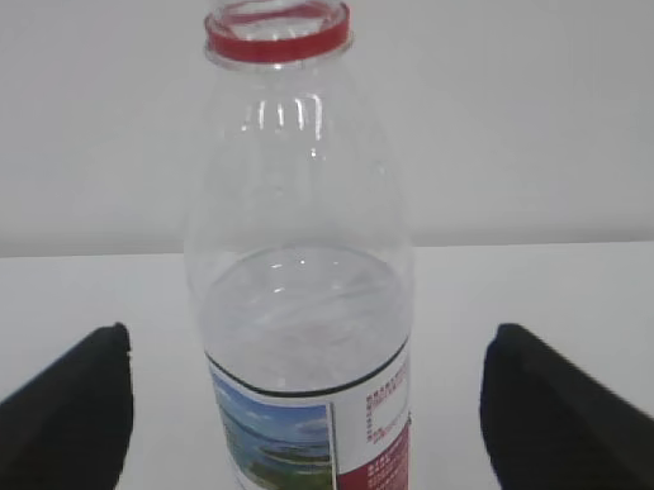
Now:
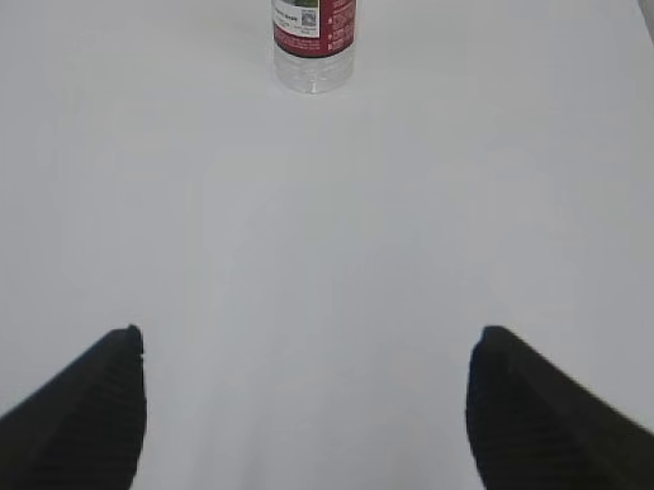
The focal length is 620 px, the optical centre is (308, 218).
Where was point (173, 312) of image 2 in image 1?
out of view
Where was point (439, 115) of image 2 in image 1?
out of view
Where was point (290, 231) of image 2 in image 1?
out of view
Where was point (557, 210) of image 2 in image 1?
out of view
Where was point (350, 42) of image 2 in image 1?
out of view
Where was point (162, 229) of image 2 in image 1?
out of view
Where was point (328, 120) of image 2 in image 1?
out of view
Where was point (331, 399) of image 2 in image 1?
out of view
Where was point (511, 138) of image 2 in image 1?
out of view
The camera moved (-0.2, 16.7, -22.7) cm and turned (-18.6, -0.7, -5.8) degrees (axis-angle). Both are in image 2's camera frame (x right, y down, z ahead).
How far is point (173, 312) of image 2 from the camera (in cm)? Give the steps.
In image 1: out of view, so can't triangulate
Depth by eye ≈ 37.0 cm
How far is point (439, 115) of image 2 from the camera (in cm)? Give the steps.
In image 1: out of view, so can't triangulate
Depth by eye ≈ 47.0 cm
